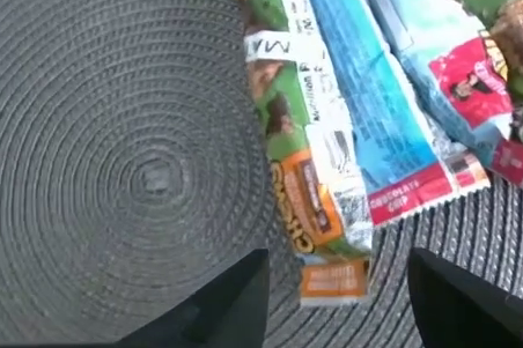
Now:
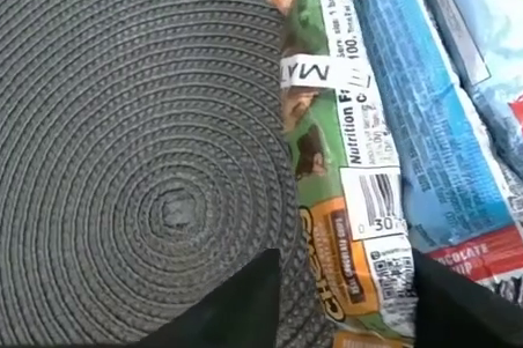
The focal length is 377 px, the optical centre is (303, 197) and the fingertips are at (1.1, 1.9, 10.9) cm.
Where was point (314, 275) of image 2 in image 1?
[283, 220]
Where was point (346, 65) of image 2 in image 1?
[304, 40]
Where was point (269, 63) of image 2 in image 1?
[227, 42]
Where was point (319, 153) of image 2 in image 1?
[286, 114]
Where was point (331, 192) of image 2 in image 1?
[298, 146]
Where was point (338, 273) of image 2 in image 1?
[308, 210]
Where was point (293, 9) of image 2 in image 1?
out of view
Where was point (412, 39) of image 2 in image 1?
[349, 15]
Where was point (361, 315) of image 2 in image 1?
[329, 241]
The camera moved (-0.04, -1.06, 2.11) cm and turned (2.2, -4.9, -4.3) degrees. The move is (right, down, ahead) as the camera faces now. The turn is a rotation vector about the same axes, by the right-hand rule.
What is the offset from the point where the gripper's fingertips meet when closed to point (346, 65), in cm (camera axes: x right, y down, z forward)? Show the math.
Match in image 1: (304, 40)
Lens distortion: small
Corrected for the turn = (304, 40) rotated by (-2.2, 4.9, 4.3) degrees = (347, 58)
Disparity in y = 58 - 65 = -7 px, too small to triangulate
Depth ≈ 10.3 cm
Right of the camera = (x - centre x) · depth / focal length = (346 - 303) · 10.3 / 377 = 1.2 cm
Down from the camera = (y - centre y) · depth / focal length = (65 - 197) · 10.3 / 377 = -3.6 cm
From the fingertips = (right, down, depth) - fingertips = (1.2, -3.6, 10.3) - (1.1, 1.9, 10.9) = (0.1, -5.5, -0.6) cm
Would the fingertips close on that exact spot? no
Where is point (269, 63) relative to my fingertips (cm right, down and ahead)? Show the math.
Match in image 1: (227, 42)
Lens distortion: small
Corrected for the turn = (227, 42) rotated by (-2.2, 4.9, 4.3) degrees = (272, 57)
Disparity in y = 57 - 63 = -6 px, too small to triangulate
Depth ≈ 14.5 cm
Right of the camera = (x - centre x) · depth / focal length = (269 - 303) · 14.5 / 377 = -1.3 cm
Down from the camera = (y - centre y) · depth / focal length = (63 - 197) · 14.5 / 377 = -5.2 cm
From the fingertips = (right, down, depth) - fingertips = (-1.3, -5.2, 14.5) - (1.1, 1.9, 10.9) = (-2.4, -7.1, 3.6) cm
Would the fingertips close on that exact spot? no
